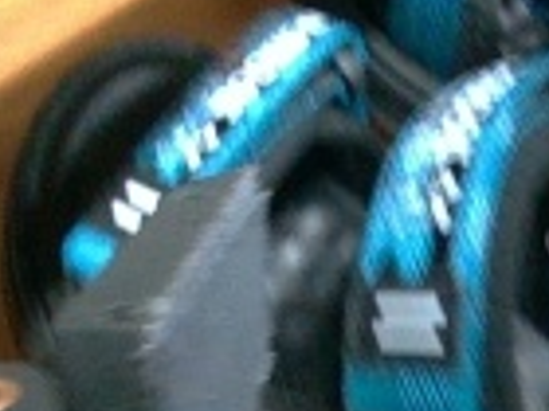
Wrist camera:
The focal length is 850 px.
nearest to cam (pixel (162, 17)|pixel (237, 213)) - Pixel (237, 213).
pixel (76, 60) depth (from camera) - 29 cm.
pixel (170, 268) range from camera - 8 cm.
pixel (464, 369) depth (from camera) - 13 cm.
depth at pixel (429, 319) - 13 cm.
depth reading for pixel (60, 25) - 30 cm.
